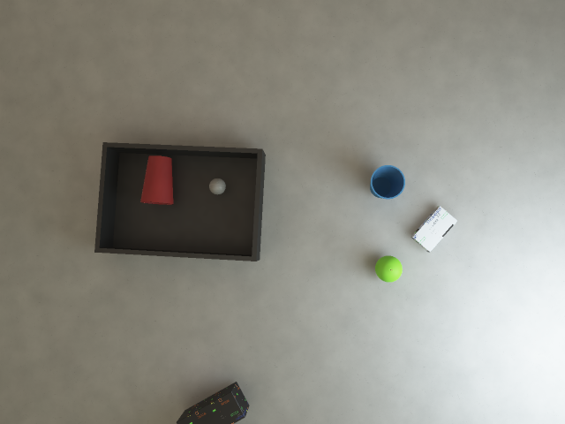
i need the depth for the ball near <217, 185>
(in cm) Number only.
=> 107.5
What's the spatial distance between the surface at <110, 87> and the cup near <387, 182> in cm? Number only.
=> 73.7
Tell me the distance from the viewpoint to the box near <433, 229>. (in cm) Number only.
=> 106.0
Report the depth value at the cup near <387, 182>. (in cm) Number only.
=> 109.0
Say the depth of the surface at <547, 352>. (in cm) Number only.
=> 105.0
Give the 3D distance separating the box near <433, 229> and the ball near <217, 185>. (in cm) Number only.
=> 52.3
